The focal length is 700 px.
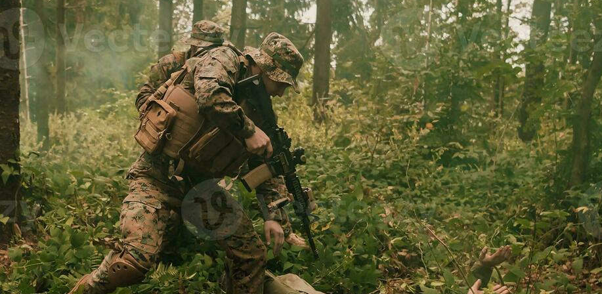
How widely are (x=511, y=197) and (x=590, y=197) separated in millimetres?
873

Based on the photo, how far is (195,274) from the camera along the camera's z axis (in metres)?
4.60

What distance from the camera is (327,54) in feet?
45.6

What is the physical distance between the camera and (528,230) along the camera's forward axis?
633cm

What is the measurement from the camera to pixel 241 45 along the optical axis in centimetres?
1502

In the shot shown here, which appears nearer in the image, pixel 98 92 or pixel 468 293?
pixel 468 293

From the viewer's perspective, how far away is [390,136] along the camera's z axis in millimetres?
8607

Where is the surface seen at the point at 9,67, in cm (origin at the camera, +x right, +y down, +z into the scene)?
(-244, -68, 558)

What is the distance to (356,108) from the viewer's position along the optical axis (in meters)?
9.29

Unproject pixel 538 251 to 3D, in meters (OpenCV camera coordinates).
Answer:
(1.79, 0.81, 5.76)

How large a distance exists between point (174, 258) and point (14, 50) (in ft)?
7.31

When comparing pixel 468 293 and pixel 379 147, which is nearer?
pixel 468 293

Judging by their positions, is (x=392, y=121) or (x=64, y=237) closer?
(x=64, y=237)

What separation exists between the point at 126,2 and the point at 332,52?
263 inches

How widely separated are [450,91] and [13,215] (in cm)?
571

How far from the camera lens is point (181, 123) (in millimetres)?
4234

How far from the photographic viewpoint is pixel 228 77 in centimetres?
427

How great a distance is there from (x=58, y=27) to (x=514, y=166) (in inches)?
411

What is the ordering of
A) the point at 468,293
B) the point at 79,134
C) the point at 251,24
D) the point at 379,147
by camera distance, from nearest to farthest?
the point at 468,293 → the point at 379,147 → the point at 79,134 → the point at 251,24

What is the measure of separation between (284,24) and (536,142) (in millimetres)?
15138

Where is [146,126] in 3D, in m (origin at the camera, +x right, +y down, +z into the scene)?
(-0.98, -0.13, 4.34)

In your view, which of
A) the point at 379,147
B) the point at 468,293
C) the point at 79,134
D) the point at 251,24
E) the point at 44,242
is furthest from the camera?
the point at 251,24

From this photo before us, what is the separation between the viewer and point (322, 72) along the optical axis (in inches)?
540
